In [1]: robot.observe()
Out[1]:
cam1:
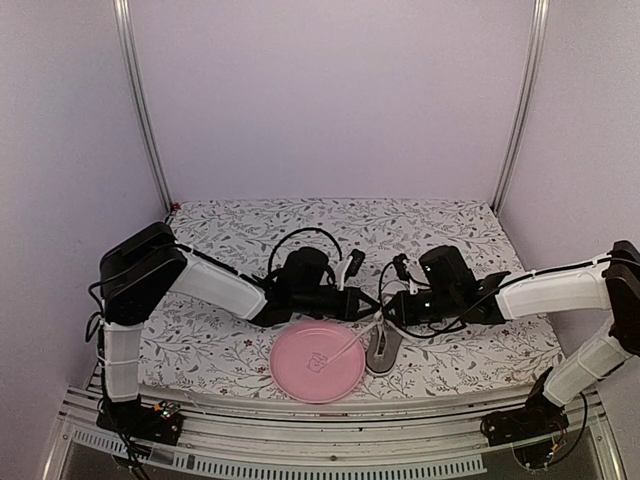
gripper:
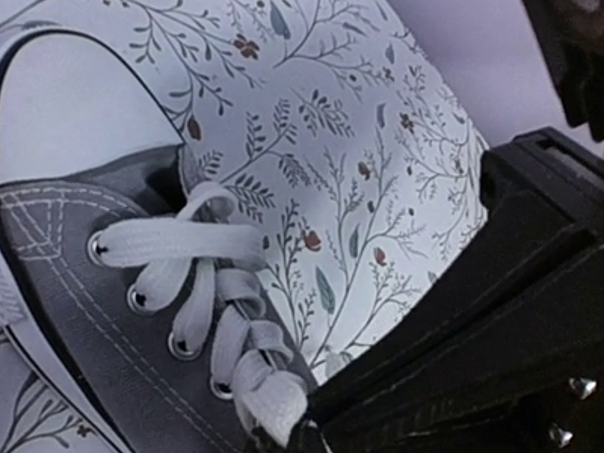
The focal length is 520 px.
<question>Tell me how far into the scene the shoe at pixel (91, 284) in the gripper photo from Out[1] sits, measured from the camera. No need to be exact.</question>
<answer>Close to 121 millimetres.</answer>
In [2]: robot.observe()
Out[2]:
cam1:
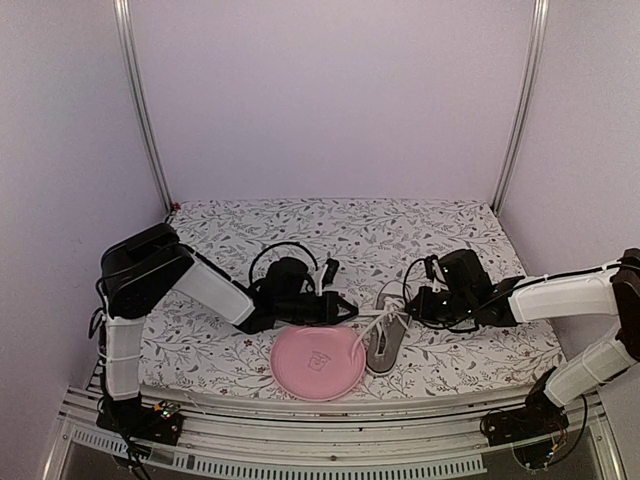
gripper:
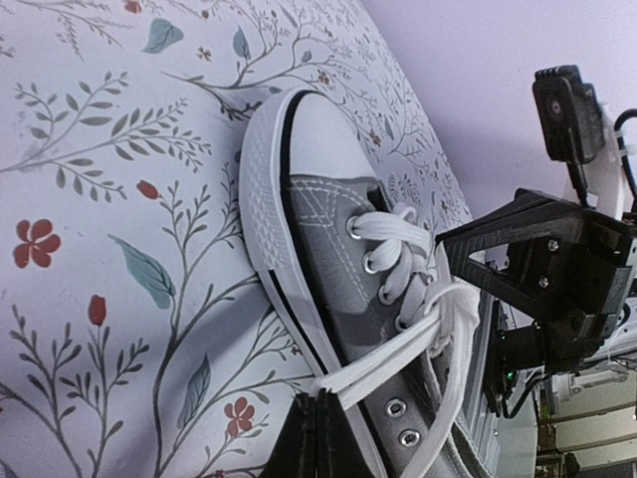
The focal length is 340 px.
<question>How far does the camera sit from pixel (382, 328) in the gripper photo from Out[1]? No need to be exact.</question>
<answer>Approximately 271 millimetres.</answer>
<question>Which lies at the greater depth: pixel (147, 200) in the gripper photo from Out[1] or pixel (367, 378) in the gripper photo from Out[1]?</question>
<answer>Pixel (147, 200) in the gripper photo from Out[1] is deeper.</answer>
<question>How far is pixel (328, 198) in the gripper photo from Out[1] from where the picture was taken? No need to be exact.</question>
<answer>It's 279 millimetres away.</answer>
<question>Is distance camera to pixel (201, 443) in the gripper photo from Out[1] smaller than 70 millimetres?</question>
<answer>No</answer>
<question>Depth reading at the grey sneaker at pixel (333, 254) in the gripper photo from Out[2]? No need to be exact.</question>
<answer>About 131 millimetres from the camera.</answer>
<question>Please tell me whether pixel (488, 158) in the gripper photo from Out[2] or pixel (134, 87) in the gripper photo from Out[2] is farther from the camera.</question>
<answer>The more distant is pixel (488, 158) in the gripper photo from Out[2].</answer>
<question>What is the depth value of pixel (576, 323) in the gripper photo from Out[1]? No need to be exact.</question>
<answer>About 89 millimetres.</answer>
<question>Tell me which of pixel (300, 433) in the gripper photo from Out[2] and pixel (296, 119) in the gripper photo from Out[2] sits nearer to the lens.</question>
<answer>The closer one is pixel (300, 433) in the gripper photo from Out[2].</answer>
